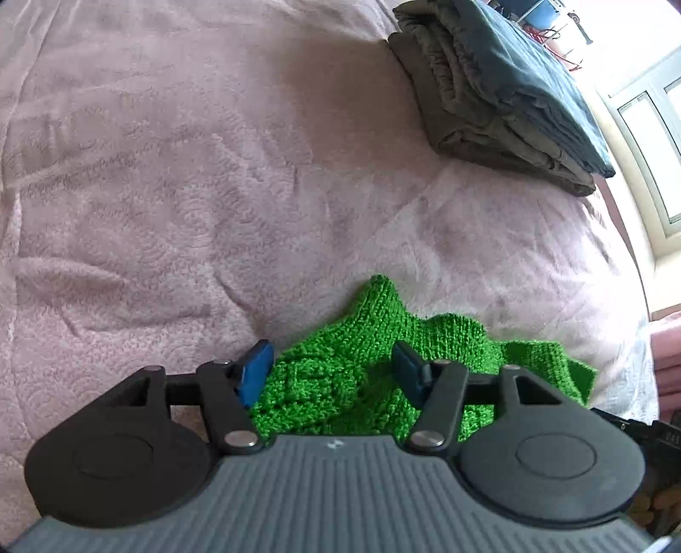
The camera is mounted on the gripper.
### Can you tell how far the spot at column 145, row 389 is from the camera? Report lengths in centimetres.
7.8

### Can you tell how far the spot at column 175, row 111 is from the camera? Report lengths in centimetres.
14.6

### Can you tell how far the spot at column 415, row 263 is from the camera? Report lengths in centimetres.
18.4

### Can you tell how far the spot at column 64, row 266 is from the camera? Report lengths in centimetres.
10.4

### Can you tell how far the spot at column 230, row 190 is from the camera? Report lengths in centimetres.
14.8

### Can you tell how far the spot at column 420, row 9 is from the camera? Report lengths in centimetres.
22.7

